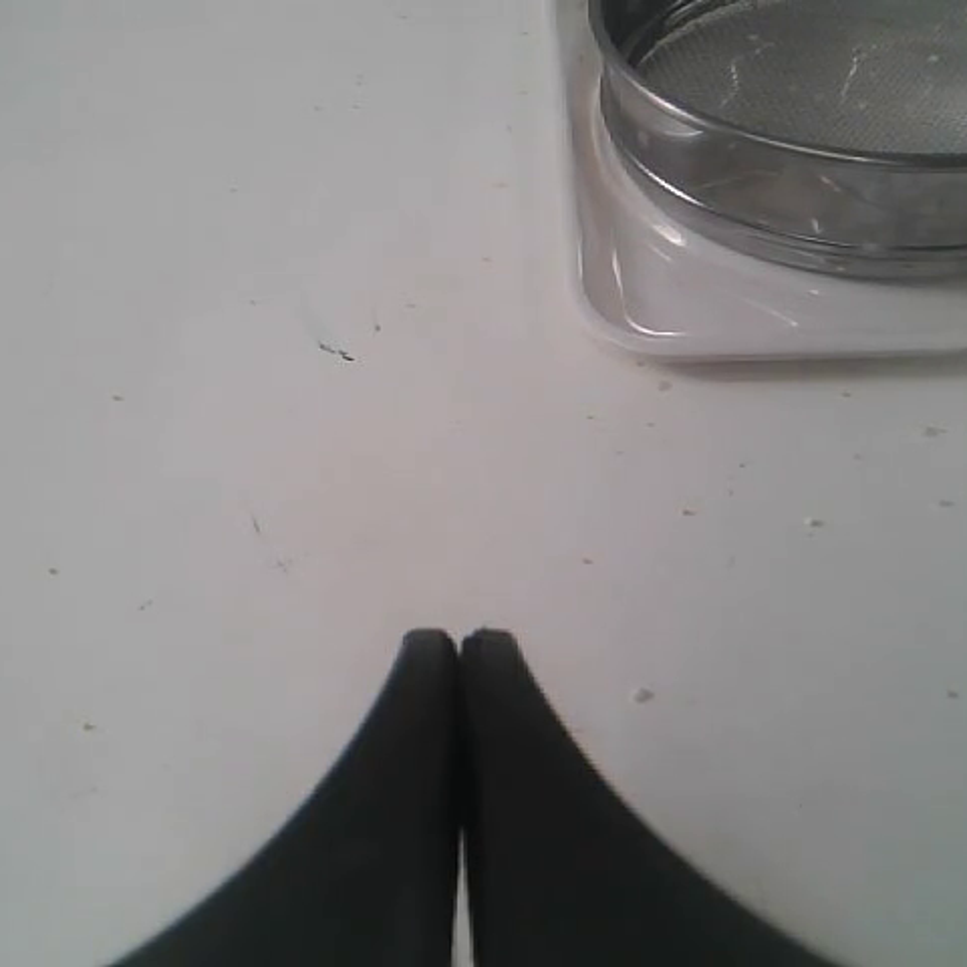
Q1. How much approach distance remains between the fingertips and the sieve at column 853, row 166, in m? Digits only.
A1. 0.187

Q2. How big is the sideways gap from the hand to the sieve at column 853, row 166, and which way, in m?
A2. 0.113 to the right

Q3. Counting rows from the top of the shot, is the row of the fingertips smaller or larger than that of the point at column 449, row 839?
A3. smaller

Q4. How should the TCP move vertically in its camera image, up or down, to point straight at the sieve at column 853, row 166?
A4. up

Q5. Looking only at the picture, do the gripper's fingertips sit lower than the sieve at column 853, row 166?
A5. yes

